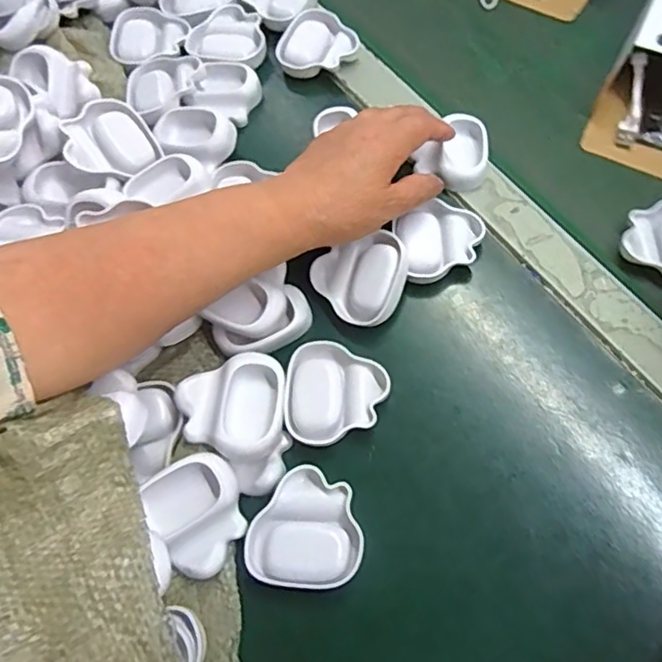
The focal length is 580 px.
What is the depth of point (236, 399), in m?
0.33
